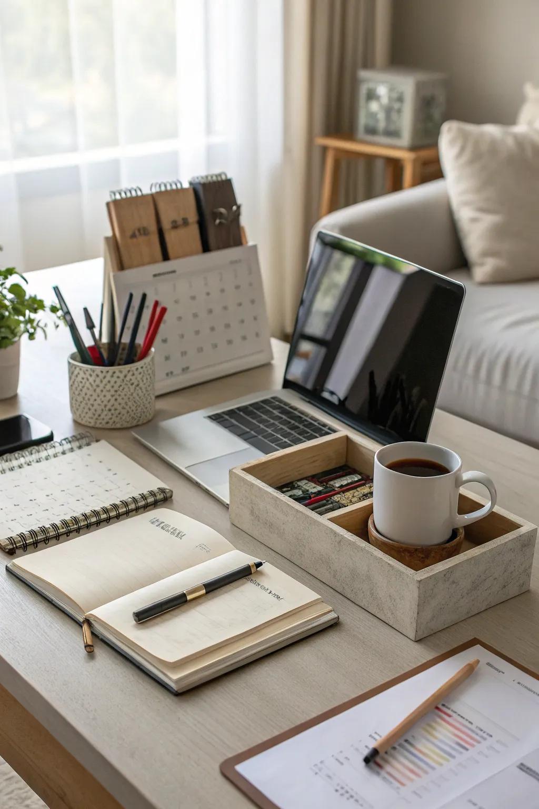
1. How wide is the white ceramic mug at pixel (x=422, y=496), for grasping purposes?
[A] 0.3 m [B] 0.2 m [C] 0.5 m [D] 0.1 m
D
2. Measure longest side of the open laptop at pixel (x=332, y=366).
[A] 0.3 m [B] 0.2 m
A
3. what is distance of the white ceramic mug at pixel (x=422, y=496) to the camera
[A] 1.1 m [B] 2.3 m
A
